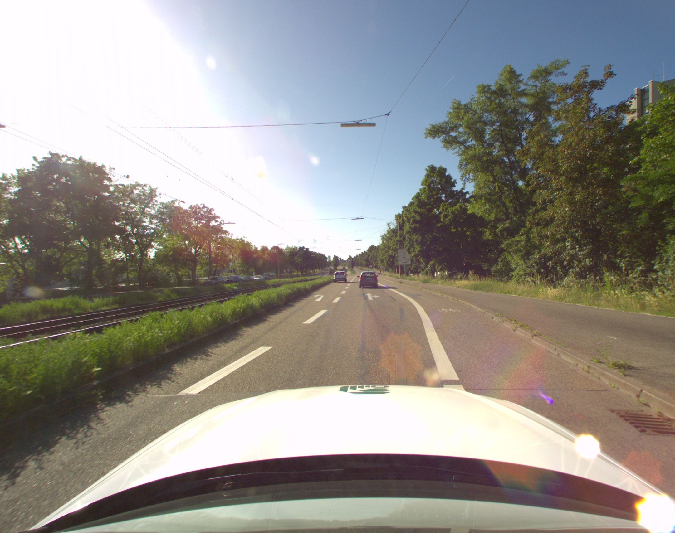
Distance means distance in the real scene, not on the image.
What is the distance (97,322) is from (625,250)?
63.9 feet

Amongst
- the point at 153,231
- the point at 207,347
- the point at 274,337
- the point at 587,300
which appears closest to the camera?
the point at 207,347

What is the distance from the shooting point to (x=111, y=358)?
4611mm

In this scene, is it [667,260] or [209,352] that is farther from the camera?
[667,260]

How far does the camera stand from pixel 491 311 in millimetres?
9688

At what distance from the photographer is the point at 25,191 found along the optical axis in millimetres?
32777

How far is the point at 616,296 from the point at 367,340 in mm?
8960

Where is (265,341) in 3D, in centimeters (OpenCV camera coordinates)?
(-162, 171, 706)

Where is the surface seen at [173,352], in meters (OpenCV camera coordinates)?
(-2.97, 1.57, 5.80)

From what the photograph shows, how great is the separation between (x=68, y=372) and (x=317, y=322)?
6008 millimetres

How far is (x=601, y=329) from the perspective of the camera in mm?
6131

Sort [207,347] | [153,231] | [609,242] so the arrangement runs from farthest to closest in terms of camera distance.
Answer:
[153,231] > [609,242] > [207,347]

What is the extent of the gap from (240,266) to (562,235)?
7051 centimetres

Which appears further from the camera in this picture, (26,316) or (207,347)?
(26,316)

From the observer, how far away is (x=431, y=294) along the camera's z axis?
17361 mm

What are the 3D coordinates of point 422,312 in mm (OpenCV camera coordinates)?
(3029, 1620, 10476)

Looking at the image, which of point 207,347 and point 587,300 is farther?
point 587,300

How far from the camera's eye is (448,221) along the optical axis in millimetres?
27483

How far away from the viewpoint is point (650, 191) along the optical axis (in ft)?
52.8

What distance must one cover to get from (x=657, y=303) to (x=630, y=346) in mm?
4420

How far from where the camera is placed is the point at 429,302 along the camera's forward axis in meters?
13.5

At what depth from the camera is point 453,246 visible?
31150 mm

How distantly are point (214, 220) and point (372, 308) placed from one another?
41.0 m
